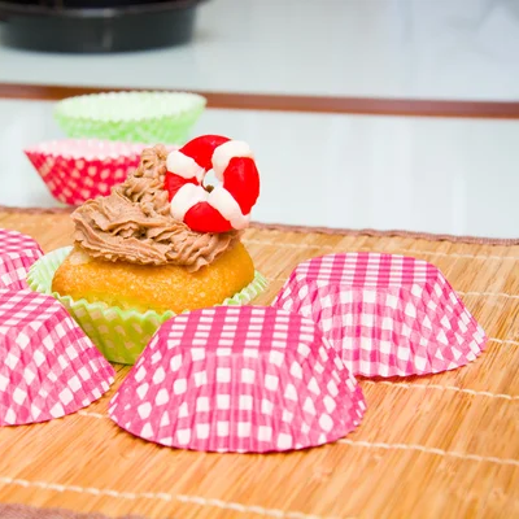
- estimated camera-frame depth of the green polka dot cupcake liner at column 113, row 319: 52.1 centimetres
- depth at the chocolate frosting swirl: 52.2 centimetres
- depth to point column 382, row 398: 50.0 centimetres
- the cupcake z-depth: 52.0 centimetres
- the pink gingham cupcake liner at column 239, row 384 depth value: 47.1 centimetres
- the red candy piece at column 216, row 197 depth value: 51.5 centimetres
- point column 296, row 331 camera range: 48.6 centimetres
